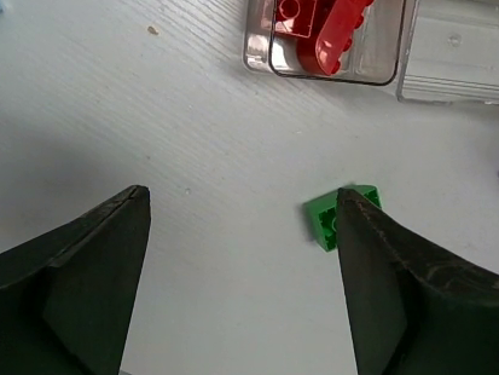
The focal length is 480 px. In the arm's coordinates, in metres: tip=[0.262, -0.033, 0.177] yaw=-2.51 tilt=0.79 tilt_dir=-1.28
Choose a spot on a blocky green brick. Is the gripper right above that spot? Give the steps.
Blocky green brick: at (319, 209)
Spot straight below the gripper: (169, 133)
Gap right in the picture: about 0.097 m
Gap up in the picture: about -0.054 m
Picture right, in the arm's axes = (cos(yaw), sin(yaw)) = (cos(-2.51), sin(-2.51)) = (-0.807, -0.590)
Picture up, in the arm's axes = (-sin(yaw), cos(yaw)) = (0.590, -0.807)
Move = gap right * picture right + gap up * picture up = 0.097 * (-0.807, -0.590) + (-0.054) * (0.590, -0.807) = (-0.110, -0.014) m
Goal = tip + move = (0.262, -0.033) + (-0.110, -0.014) = (0.152, -0.047) m
Distance to move = sqrt((-0.110)^2 + (-0.014)^2) = 0.111 m
Lined up (within 0.02 m)? 0.111 >= 0.02, so no
